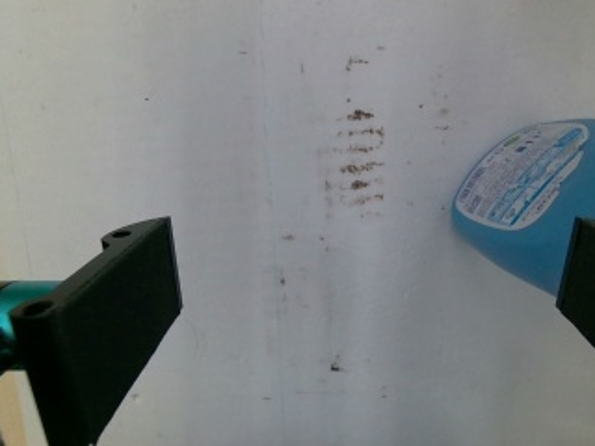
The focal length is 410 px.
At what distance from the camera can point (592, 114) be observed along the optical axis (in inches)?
9.62

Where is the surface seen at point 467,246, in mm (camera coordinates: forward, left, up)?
(268, -117, -16)

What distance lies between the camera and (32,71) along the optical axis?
0.927ft

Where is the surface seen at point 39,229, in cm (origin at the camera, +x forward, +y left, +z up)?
(30.2, 18.2, -0.5)

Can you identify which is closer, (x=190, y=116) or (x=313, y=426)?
(x=190, y=116)

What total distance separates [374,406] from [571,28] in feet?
0.951

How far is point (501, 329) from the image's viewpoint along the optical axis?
0.276 m

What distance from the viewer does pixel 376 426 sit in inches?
11.83

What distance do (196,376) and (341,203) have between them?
0.170 m

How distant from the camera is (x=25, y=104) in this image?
28.7 cm

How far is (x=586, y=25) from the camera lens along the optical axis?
9.29 inches

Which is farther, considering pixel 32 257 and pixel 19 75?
pixel 32 257

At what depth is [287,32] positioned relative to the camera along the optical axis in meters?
0.258

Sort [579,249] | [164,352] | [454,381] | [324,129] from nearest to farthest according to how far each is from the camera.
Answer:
[579,249], [324,129], [454,381], [164,352]

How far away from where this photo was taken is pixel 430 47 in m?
0.249

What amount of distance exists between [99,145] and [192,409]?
204 mm

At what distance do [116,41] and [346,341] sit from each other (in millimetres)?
256

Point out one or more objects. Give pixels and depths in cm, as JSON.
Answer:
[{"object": "bottle", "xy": [579, 181], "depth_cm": 14.5}]
